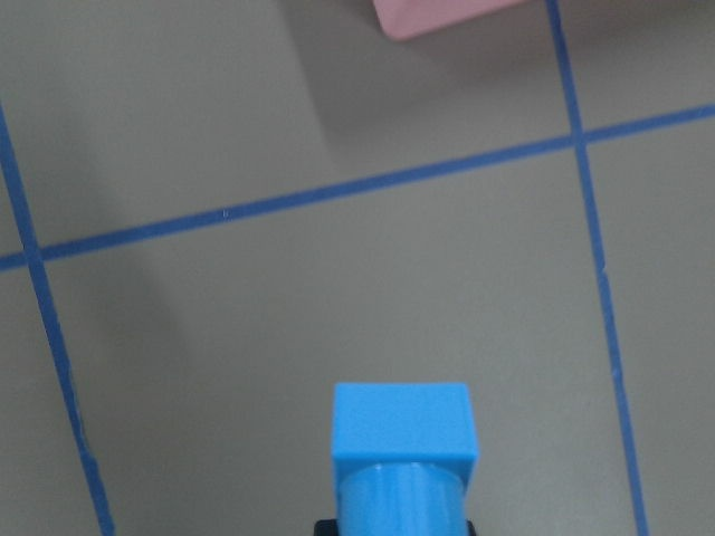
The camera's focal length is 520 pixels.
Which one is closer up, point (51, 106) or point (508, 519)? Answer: point (51, 106)
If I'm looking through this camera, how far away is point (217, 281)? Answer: 0.361 m
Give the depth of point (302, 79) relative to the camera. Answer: 0.359 m
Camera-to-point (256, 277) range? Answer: 0.365 m
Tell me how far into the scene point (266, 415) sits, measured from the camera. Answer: 0.373 m
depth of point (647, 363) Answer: 0.419 m
